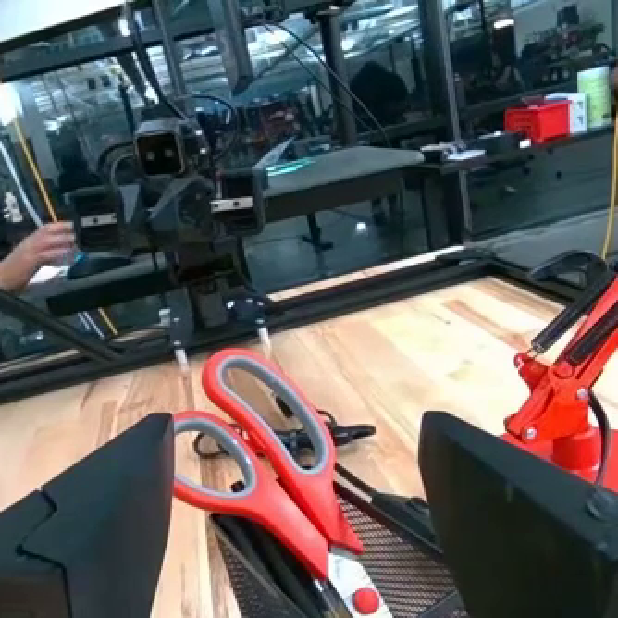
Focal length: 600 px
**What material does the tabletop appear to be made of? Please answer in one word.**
Wood

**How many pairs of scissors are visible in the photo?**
There is one pair of scissors visible.

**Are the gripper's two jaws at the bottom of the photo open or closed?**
The gripper's jaws are open, with a gap between them.

**How far does the TCP still need to travel forward to reach the level of the red-handled scissors at 274,465?**
122 mm

